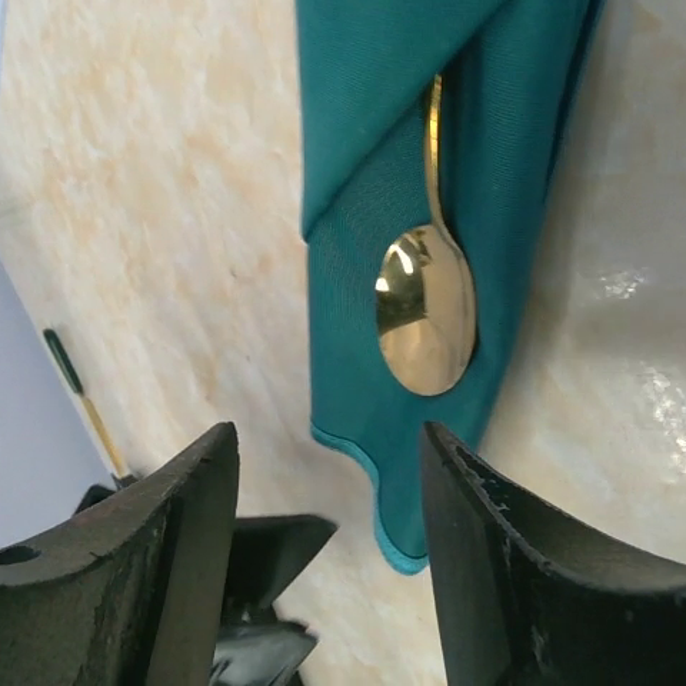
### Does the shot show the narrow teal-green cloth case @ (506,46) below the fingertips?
No.

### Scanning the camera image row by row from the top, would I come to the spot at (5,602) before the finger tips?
No.

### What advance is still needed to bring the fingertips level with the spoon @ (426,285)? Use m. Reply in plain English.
Counting only the direction the gripper points, the spoon @ (426,285) is ahead of the jaw tips by 0.032 m.

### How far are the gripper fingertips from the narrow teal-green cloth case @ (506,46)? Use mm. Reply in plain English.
Right now, the narrow teal-green cloth case @ (506,46) is 90 mm from the gripper tips.

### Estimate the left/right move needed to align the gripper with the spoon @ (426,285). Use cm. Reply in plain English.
The side-to-side move that centers the gripper on the spoon @ (426,285) is 2.5 cm right.

